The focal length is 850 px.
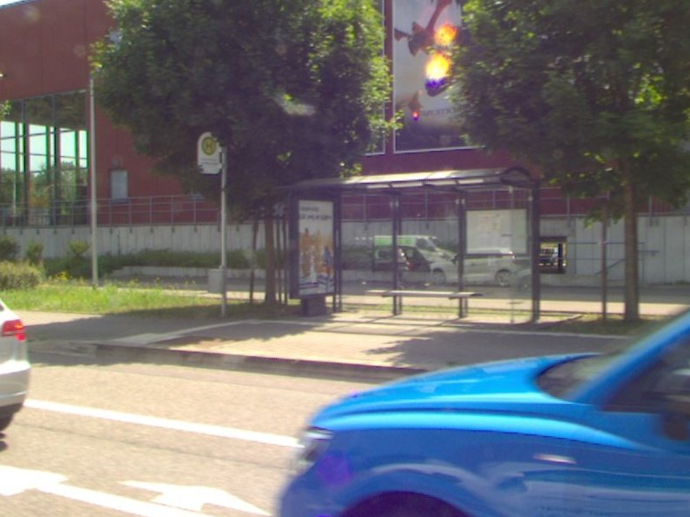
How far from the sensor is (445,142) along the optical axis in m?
28.0

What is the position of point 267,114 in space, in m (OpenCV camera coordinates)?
(-1.45, -2.61, 16.07)

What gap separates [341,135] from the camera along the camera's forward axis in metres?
17.3

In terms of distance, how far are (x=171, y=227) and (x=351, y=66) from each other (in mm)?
18374

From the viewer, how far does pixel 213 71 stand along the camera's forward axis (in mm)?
15702

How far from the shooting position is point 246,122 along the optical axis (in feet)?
52.8

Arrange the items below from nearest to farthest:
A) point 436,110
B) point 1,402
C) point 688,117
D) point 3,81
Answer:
1. point 1,402
2. point 688,117
3. point 436,110
4. point 3,81

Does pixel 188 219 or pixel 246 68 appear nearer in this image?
pixel 246 68

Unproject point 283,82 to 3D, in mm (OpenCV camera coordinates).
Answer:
(-1179, -3271, 16478)

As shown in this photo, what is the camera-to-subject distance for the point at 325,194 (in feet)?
55.0

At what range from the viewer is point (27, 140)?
41.0m

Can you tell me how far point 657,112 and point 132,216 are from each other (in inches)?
973

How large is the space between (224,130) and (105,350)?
5.15 meters

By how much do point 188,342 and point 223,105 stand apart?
16.5 feet

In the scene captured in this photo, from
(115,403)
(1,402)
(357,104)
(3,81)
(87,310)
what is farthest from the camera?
(3,81)

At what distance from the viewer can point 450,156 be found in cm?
2802

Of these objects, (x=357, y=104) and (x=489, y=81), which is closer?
(x=489, y=81)

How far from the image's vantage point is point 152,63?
50.3 ft

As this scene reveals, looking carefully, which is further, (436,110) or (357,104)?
(436,110)

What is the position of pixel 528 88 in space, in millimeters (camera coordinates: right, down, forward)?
(2784, -2484, 12779)

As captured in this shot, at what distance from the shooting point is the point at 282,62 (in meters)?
15.8

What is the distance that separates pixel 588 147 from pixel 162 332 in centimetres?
737

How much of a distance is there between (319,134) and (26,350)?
997 centimetres
